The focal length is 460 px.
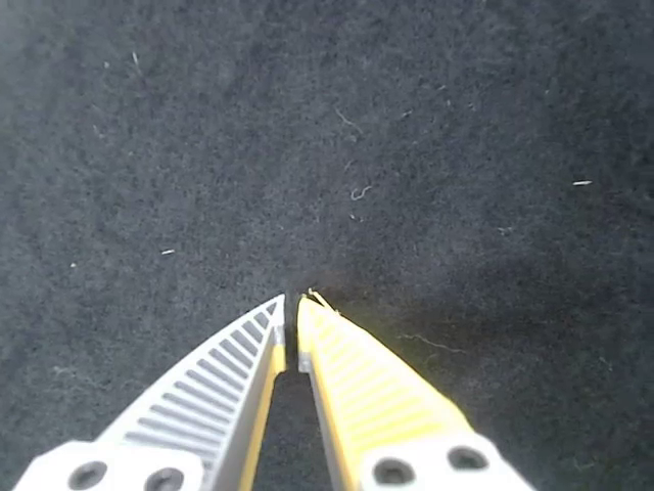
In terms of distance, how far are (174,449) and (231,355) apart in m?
0.027

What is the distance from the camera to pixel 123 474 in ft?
0.224

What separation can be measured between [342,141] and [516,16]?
0.177 ft

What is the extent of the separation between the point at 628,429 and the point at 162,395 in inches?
5.13

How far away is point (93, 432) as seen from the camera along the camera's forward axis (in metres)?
0.134

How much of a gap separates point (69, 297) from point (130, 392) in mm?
32

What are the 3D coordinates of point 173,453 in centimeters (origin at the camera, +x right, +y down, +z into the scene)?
(-2.2, 3.3, 7.3)

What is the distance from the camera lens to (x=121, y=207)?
0.412ft

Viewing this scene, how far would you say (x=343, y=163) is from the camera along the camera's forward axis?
124 mm

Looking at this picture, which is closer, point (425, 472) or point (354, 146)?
point (425, 472)

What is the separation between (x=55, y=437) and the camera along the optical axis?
0.135 meters

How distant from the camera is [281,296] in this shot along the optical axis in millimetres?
128

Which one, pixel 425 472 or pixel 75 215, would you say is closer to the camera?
pixel 425 472

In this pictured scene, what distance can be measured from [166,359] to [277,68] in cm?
8.5

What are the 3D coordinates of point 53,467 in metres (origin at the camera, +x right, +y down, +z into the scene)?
(-0.039, 0.034, 0.069)

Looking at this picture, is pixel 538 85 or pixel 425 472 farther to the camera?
pixel 538 85

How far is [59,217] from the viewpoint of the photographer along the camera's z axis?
12.5 cm

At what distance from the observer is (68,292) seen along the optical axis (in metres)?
0.128

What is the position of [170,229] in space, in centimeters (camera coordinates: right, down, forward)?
(-4.0, -0.3, 12.6)

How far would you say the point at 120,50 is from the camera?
0.120 metres

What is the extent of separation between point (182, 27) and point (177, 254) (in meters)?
0.059
